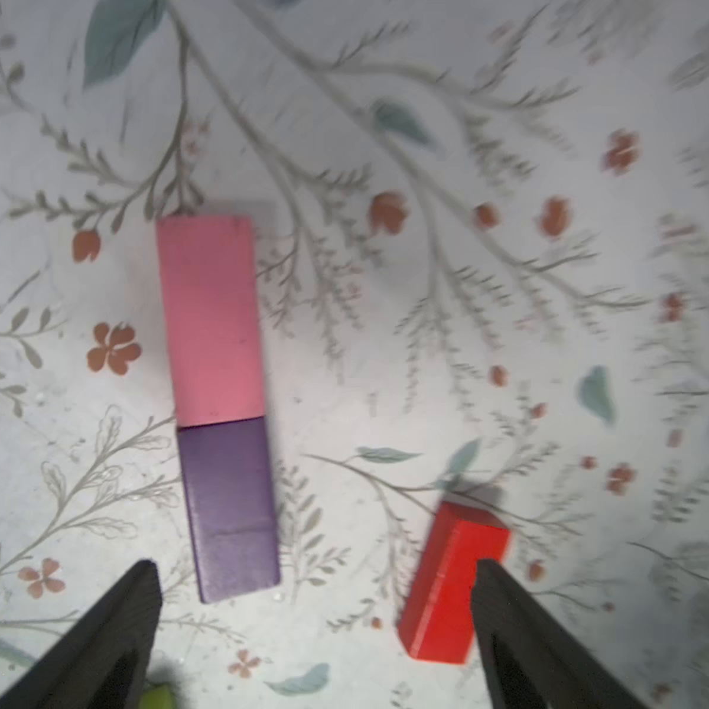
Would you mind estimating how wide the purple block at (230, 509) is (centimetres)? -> 2.9 centimetres
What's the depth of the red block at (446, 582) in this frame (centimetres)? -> 16.1 centimetres
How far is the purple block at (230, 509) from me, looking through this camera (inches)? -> 5.2 inches
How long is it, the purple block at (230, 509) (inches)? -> 2.3 inches
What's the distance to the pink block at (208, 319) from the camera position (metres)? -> 0.121 metres
